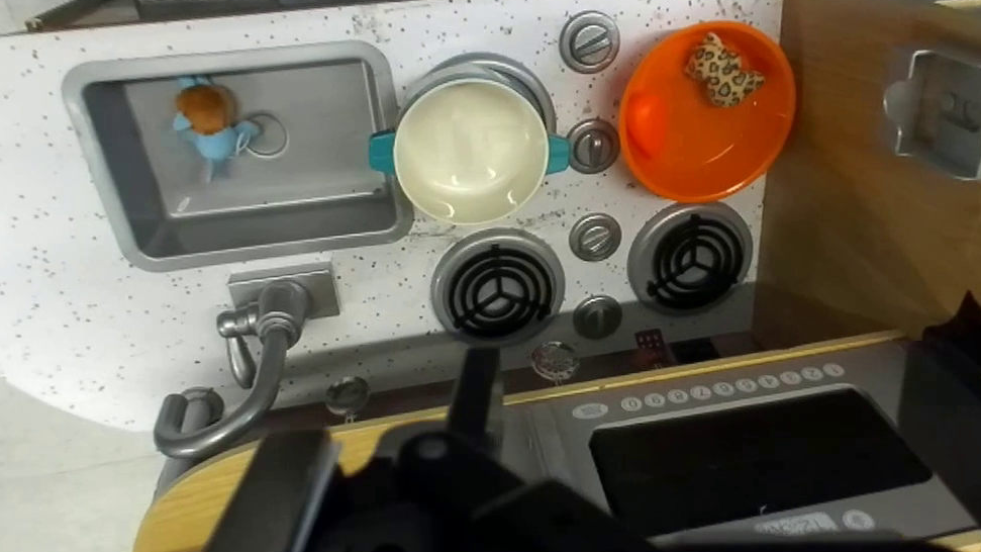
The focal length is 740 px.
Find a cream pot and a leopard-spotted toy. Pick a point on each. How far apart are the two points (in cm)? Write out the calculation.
Cream pot: at (471, 154), depth ≈ 64.7 cm
Leopard-spotted toy: at (721, 73), depth ≈ 65.5 cm
Difference in the image plane ≈ 23.2 cm
Depth difference = 65.5 - 64.7 = 0.8 cm
Straight-line distance = √(difference in the image plane² + depth difference²) = √(23.2² + 0.8²) = 23.2 cm
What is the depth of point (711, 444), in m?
0.488
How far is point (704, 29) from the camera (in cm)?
63.3
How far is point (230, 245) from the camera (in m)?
0.683
